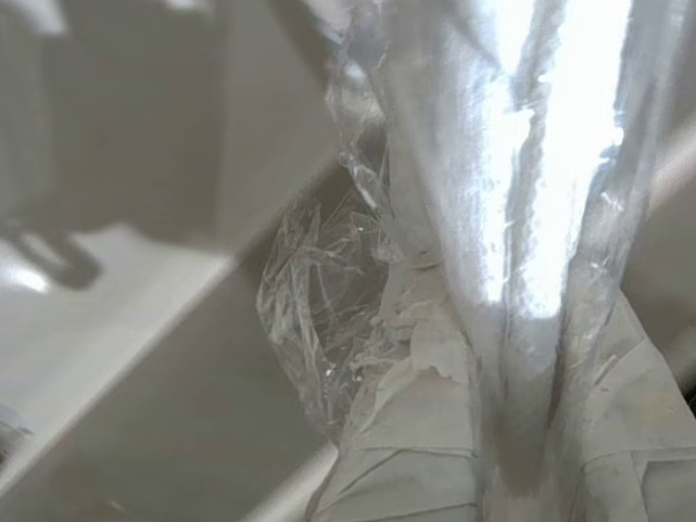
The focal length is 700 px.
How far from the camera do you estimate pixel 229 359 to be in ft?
1.158

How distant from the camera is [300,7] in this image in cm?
30.2

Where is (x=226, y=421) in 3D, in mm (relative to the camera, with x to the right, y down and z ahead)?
(-57, 77, 340)

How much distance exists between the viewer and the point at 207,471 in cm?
33.2

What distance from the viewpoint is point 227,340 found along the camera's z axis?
358 mm

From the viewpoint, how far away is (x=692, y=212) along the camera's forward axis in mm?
219

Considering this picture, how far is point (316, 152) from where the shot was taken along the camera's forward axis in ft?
1.131

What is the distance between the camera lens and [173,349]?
37.5 cm

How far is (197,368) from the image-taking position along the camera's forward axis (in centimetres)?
36.1

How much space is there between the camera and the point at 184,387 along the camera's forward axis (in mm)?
362
